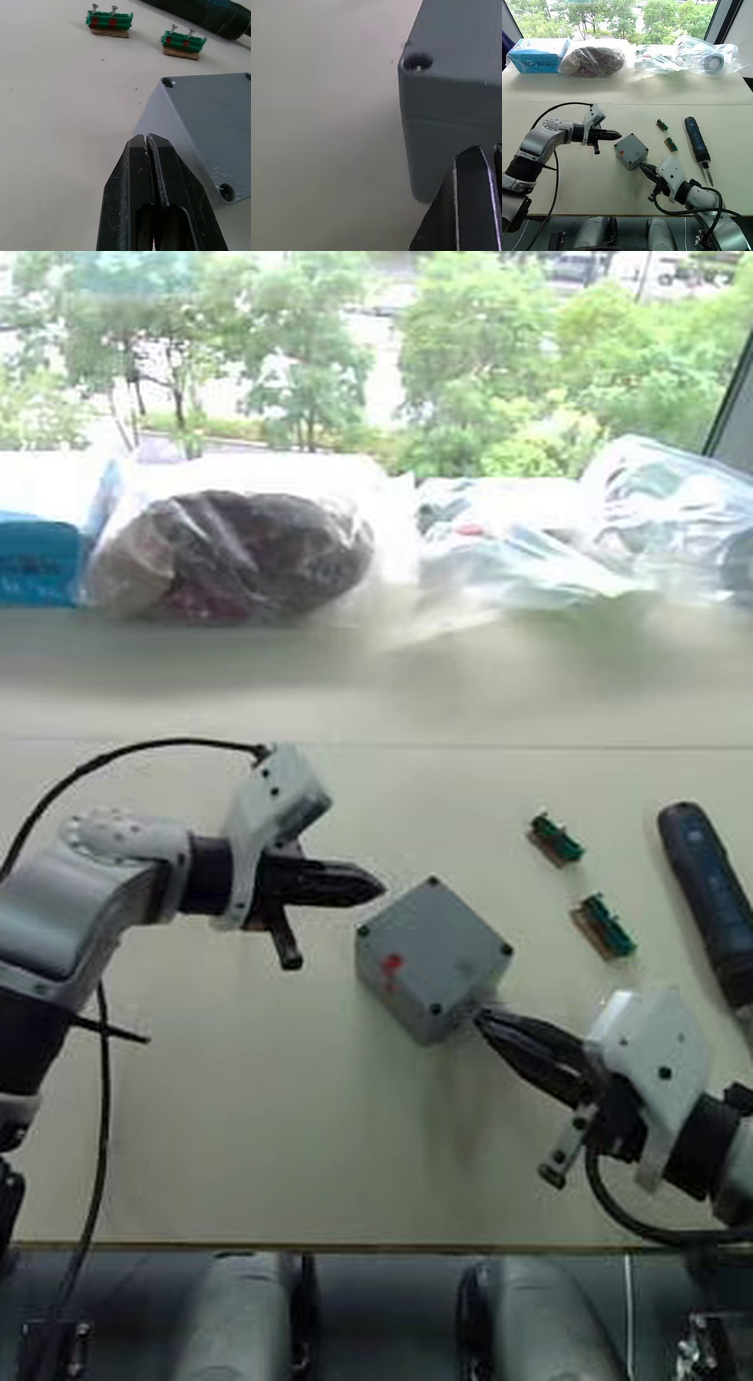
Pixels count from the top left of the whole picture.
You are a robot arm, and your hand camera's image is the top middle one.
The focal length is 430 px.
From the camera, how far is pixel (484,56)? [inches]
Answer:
4.0 in or so.
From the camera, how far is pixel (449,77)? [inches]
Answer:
3.8 in or so.
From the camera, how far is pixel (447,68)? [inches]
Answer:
3.9 in or so.
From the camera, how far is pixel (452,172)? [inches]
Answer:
3.6 in or so.
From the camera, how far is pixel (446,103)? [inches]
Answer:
4.0 in or so.
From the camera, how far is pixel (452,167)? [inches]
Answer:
3.7 in or so.
